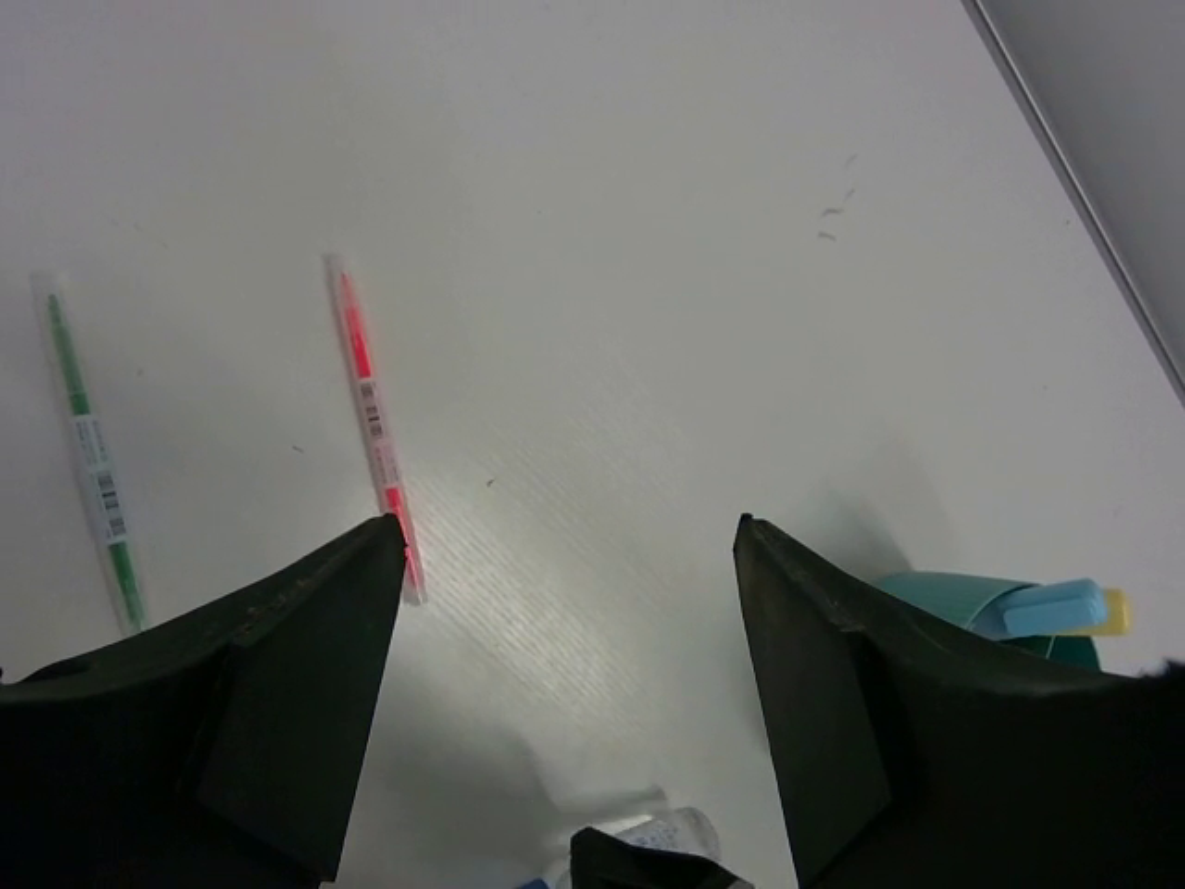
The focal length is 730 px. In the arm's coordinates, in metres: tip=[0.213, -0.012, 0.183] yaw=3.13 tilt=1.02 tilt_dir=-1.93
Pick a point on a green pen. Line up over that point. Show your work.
Green pen: at (93, 452)
Spot straight below the gripper: (374, 514)
Offset right in the image ≈ -0.101 m
Offset up in the image ≈ 0.025 m
Image right, in the arm's axes = (cos(yaw), sin(yaw)) = (cos(3.13), sin(3.13)) = (-1.000, 0.012)
Image up, in the arm's axes = (-sin(yaw), cos(yaw)) = (-0.012, -1.000)
Move = offset right · image right + offset up · image up = -0.101 · (-1.000, 0.012) + 0.025 · (-0.012, -1.000) = (0.101, -0.026) m
Goal = tip + move = (0.213, -0.012) + (0.101, -0.026) = (0.314, -0.038) m
Distance to move = √(0.101² + (-0.026)²) = 0.104 m
Already lined up (within 0.02 m)? 0.104 ≥ 0.02, so no
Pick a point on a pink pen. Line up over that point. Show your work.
Pink pen: at (376, 426)
Spot straight below the gripper: (374, 514)
Offset right in the image ≈ 0.000 m
Offset up in the image ≈ 0.037 m
Image right, in the arm's axes = (cos(yaw), sin(yaw)) = (cos(3.13), sin(3.13)) = (-1.000, 0.012)
Image up, in the arm's axes = (-sin(yaw), cos(yaw)) = (-0.012, -1.000)
Move = offset right · image right + offset up · image up = 0.000 · (-1.000, 0.012) + 0.037 · (-0.012, -1.000) = (0.000, -0.037) m
Goal = tip + move = (0.213, -0.012) + (0.000, -0.037) = (0.213, -0.049) m
Distance to move = √(0.000² + (-0.037)²) = 0.037 m
Already lined up (within 0.02 m)? 0.037 ≥ 0.02, so no
